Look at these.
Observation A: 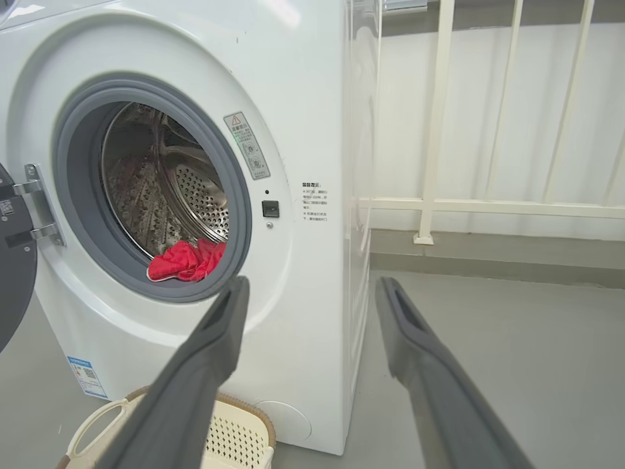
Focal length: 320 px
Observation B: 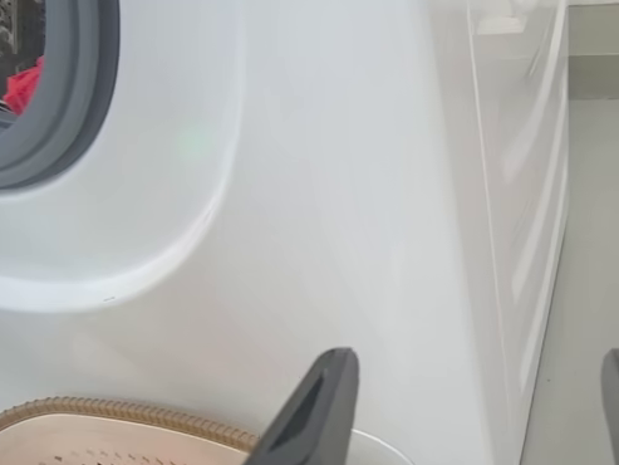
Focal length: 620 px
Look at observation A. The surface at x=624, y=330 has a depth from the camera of 0.765 m.
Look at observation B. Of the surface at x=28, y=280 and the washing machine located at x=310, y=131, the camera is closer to the washing machine located at x=310, y=131.
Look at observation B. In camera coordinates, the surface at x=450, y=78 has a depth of 0.220 m.
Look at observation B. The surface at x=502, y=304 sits 0.321 m from the camera.
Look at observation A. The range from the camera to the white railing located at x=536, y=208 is 1.018 m.
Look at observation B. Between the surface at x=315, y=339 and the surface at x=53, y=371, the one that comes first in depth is the surface at x=315, y=339.
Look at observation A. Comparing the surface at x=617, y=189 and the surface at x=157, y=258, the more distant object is the surface at x=617, y=189.
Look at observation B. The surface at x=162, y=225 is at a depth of 0.341 m.
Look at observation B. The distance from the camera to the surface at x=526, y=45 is 0.336 m.
